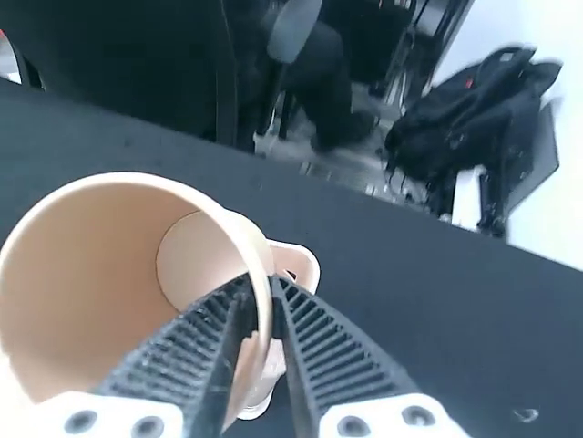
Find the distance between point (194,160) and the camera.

Measured from the camera, point (194,160) is 45.6 cm away.

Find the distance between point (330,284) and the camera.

Measured from the camera, point (330,284) is 39.4 cm away.

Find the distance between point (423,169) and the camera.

Measured from the camera, point (423,169) is 134.7 cm away.

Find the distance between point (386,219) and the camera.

Measured from the camera, point (386,219) is 44.0 cm away.

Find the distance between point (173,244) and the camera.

Measured from the camera, point (173,244) is 18.9 cm away.

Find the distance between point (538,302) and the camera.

Measured from the camera, point (538,302) is 40.7 cm away.

